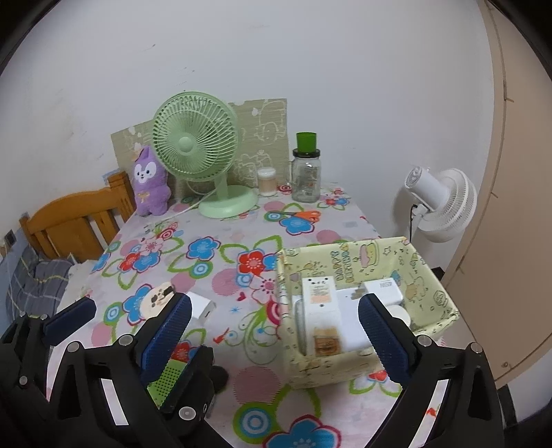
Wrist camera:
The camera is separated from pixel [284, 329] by 7.0 in.
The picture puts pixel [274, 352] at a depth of 9.9 in.
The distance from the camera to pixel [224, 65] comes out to 17.5 in.
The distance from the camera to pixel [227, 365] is 9.3 in.
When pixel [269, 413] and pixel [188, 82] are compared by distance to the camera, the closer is pixel [269, 413].
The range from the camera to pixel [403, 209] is 31.0 in.
